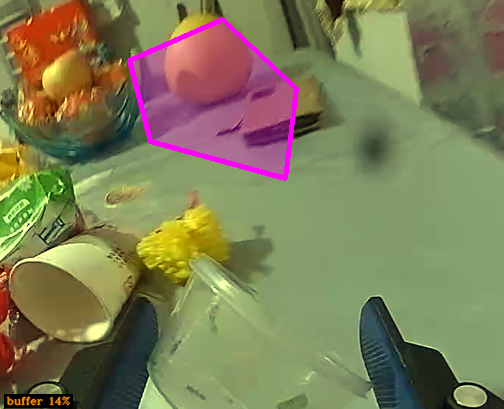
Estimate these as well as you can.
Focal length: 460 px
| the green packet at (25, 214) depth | 29.1 centimetres. |
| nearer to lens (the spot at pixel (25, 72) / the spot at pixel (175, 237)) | The spot at pixel (175, 237). |
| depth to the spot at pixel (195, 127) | 58.9 centimetres. |
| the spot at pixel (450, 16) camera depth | 53.7 centimetres. |
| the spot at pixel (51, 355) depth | 26.7 centimetres. |
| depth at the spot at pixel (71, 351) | 26.4 centimetres. |
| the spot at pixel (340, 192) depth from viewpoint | 32.6 centimetres. |
